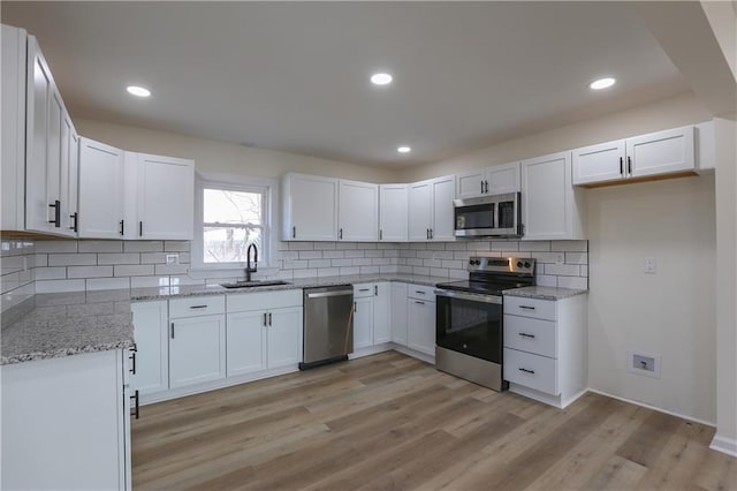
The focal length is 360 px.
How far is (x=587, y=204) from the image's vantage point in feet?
10.8

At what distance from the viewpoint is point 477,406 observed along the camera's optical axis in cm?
301

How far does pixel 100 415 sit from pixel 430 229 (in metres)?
3.60

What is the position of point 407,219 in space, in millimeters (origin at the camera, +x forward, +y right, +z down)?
(4734, 513, -344)

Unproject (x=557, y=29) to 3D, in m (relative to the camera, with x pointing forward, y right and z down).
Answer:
(1.91, 1.02, -1.16)

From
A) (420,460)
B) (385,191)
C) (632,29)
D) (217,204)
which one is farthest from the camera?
(385,191)

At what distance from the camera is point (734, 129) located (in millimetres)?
2299

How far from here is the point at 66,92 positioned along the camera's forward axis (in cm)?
266

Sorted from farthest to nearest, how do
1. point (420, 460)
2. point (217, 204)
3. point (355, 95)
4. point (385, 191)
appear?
1. point (385, 191)
2. point (217, 204)
3. point (355, 95)
4. point (420, 460)

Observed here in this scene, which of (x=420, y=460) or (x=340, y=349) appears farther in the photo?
(x=340, y=349)

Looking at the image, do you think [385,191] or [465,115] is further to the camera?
[385,191]

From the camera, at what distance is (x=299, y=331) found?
12.4 ft

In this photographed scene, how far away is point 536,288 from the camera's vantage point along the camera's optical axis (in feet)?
11.2

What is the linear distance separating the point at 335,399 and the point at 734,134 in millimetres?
3460

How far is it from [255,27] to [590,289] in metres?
3.38

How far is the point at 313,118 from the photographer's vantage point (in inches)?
126

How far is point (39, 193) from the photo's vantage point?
159 centimetres

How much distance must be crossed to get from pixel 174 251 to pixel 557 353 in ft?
12.1

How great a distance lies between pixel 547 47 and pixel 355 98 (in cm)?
135

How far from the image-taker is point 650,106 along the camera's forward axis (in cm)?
290

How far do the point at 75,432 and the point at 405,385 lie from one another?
261 centimetres

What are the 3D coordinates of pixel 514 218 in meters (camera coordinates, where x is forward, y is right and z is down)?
(3.50, 1.43, -0.27)

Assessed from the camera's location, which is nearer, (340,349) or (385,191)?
(340,349)
